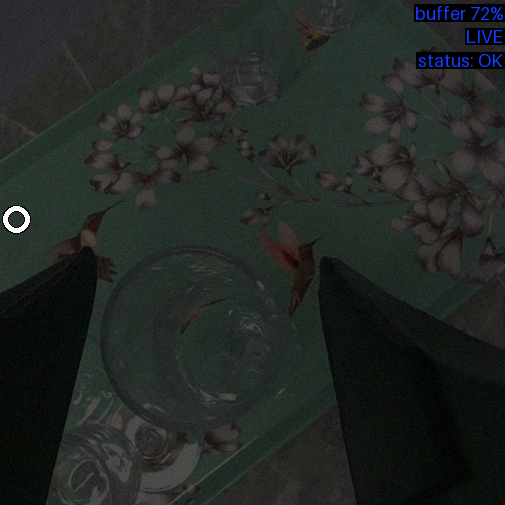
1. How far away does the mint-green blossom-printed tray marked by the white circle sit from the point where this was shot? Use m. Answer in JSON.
{"result_m": 0.41}
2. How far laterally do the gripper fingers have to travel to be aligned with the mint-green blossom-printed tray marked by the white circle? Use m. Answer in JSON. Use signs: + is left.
{"left_m": 0.17}
